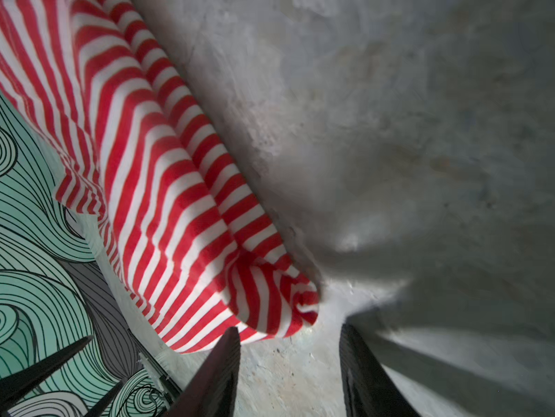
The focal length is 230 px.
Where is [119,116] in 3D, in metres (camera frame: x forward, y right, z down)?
(0.091, -0.060, -0.033)

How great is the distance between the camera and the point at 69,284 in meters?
0.565

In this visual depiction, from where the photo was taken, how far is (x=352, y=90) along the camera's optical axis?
0.060 m

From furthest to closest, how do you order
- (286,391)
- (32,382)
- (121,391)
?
(121,391) → (32,382) → (286,391)

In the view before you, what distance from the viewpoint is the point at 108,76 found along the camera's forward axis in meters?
0.088

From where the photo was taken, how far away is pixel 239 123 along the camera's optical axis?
0.091m

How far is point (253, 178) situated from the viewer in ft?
0.321

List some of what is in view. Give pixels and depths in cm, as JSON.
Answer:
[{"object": "cloth", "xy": [163, 202], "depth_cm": 9.4}]

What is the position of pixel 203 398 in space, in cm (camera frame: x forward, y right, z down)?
(6.3, -1.9, 4.7)

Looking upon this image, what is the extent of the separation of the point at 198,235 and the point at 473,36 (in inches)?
3.58

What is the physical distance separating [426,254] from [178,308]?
12.1 cm

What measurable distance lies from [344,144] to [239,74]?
4.5cm

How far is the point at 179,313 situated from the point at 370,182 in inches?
4.64

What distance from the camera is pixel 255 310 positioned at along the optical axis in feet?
0.306

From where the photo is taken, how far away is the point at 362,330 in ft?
0.290

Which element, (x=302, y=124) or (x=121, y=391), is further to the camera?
(x=121, y=391)

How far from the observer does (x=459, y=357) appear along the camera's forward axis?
6.7 centimetres

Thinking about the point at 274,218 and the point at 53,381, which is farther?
the point at 53,381
